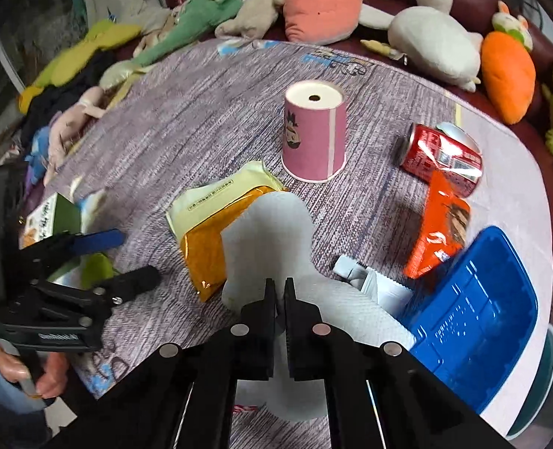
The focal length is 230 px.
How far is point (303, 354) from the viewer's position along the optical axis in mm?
68

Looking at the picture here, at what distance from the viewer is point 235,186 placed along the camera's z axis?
182mm

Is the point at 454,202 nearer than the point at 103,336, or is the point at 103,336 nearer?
the point at 454,202

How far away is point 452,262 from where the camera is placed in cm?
13.5

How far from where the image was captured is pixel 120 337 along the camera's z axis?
176mm

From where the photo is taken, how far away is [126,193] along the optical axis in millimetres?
257

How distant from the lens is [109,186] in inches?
10.65

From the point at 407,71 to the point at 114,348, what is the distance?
0.730 m

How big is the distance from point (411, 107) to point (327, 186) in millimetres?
223

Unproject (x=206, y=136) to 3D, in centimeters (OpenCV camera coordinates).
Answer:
(-9.3, -11.7, 27.7)

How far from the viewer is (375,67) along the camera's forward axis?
0.321 meters

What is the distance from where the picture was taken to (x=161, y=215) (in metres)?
0.228

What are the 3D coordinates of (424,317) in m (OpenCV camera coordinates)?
(0.111, 0.069, 0.135)

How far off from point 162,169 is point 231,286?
0.642 feet

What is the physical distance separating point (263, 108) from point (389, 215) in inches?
8.52

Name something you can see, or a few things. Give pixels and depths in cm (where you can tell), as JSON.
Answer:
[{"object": "white paper napkin", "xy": [270, 241], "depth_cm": 13.2}, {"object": "blue plastic bin", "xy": [478, 309]}, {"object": "upturned pink paper cup", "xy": [313, 134], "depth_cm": 17.9}, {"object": "orange wrapper", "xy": [438, 231], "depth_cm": 13.2}, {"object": "purple mat", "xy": [192, 137], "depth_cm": 28.1}]

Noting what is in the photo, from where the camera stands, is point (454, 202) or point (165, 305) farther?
point (165, 305)

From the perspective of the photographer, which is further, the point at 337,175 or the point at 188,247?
the point at 337,175
